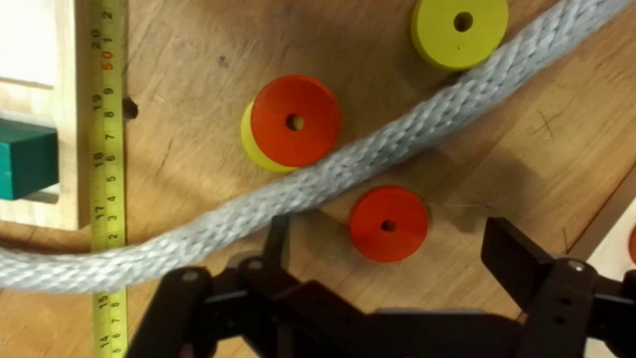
Prompt: Of the spot at x=225, y=295 and the spot at x=196, y=113, which one is farther from the camera?
Response: The spot at x=196, y=113

Prompt: Tell me the distance from the viewpoint to the spot at x=565, y=143. Measure in cm.
Response: 16.6 cm

Prompt: What is the depth value of the spot at x=53, y=194 in cm?
Response: 16.7 cm

Prompt: Distance from camera: which is greater, the spot at x=64, y=93 or the spot at x=455, y=212?
Response: The spot at x=455, y=212

Prompt: Can you tell how far the spot at x=464, y=182 is from the camera in cm?
Response: 17.2 cm

